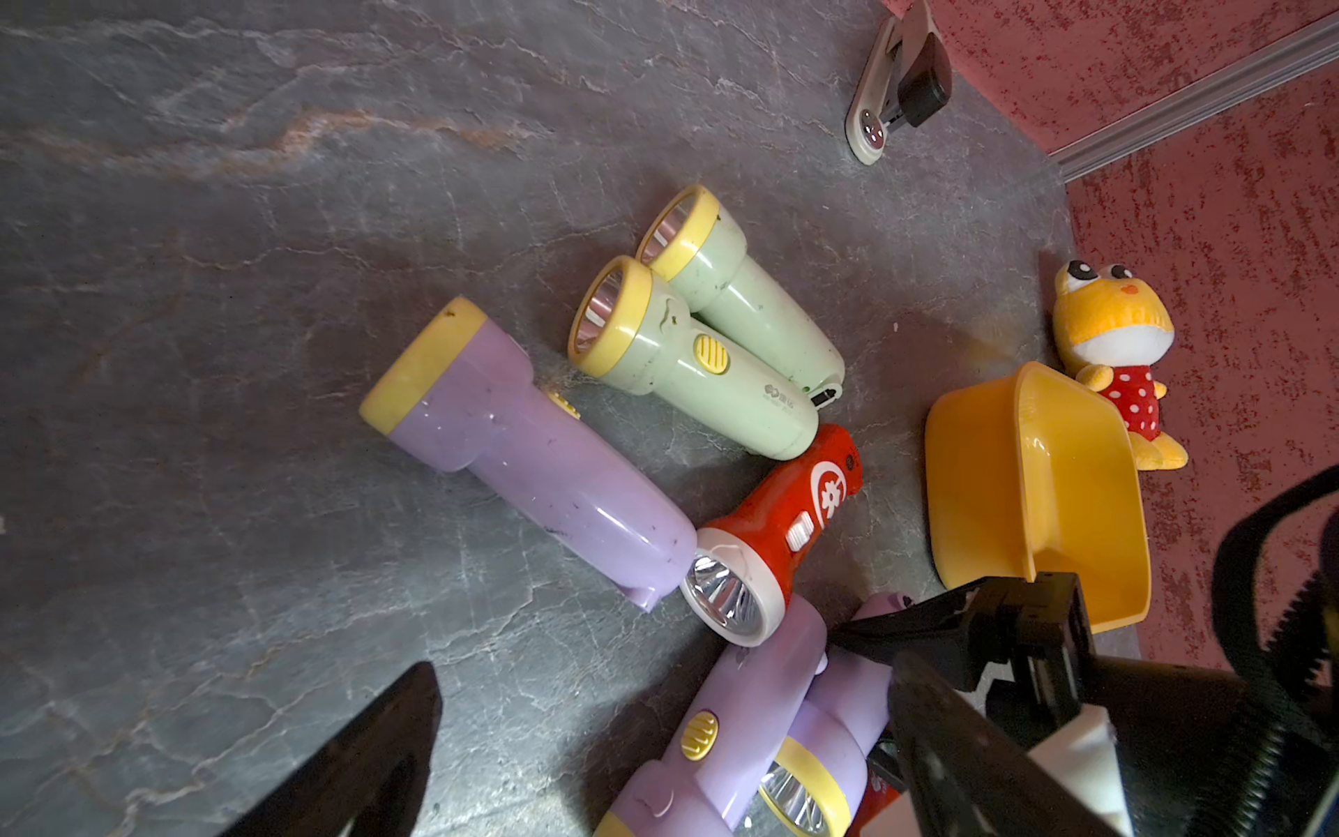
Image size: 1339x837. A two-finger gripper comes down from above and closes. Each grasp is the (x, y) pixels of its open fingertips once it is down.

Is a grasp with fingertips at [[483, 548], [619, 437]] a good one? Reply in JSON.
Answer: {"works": true}

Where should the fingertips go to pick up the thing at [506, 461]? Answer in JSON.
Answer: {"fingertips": [[494, 545], [600, 426]]}

